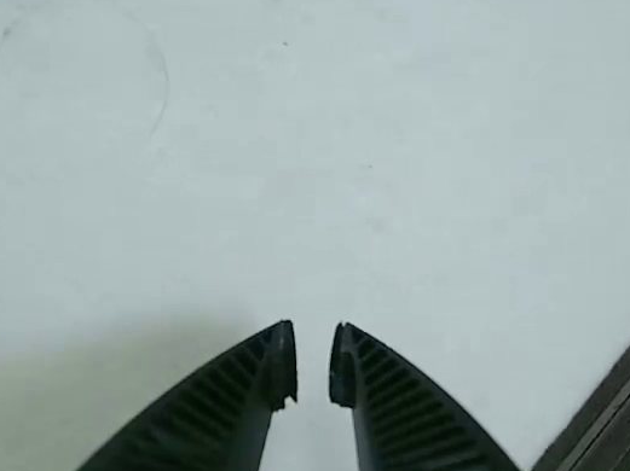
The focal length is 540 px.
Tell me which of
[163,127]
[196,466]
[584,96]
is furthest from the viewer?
[584,96]

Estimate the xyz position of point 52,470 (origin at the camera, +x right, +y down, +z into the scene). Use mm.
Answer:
(-67, 61, 140)

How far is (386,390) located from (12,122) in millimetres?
109

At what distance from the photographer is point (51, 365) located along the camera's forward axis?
140 mm

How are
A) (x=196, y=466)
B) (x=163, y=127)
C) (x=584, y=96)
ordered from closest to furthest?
(x=196, y=466)
(x=163, y=127)
(x=584, y=96)

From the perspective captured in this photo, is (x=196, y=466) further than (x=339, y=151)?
No

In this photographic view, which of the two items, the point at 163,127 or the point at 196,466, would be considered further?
the point at 163,127

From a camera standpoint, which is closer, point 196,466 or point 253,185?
point 196,466

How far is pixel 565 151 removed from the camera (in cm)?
16.7

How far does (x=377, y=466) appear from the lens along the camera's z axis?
85 millimetres

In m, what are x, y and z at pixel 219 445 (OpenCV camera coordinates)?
(-0.015, 0.034, 0.087)

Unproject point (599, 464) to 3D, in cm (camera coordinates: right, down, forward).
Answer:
(47.5, 38.3, 89.2)

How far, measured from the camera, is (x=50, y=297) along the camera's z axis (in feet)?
0.457

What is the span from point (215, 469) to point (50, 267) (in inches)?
3.24

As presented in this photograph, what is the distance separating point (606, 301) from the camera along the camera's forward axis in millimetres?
172

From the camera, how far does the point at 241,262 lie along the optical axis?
149 millimetres

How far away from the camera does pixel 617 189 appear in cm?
17.1

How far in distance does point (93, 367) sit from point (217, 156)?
0.209 feet

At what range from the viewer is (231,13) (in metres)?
0.146

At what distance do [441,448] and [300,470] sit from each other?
0.079 meters

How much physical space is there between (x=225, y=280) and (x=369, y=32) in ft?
0.261

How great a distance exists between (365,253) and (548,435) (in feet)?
0.276

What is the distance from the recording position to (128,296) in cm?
14.3
